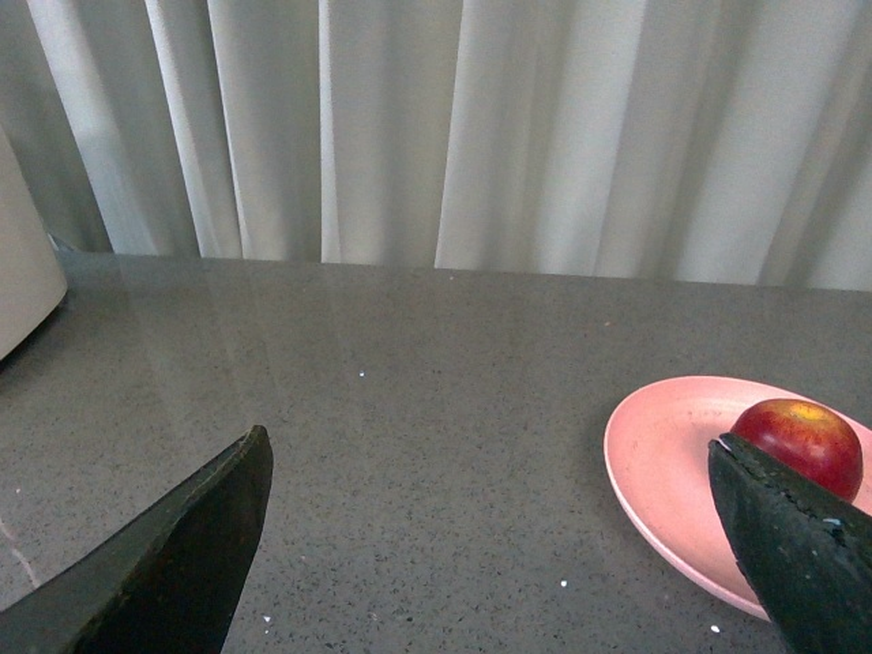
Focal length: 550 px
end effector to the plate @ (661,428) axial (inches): 10.9
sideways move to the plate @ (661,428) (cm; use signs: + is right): 18.2
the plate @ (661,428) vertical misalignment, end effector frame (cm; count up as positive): -22.6
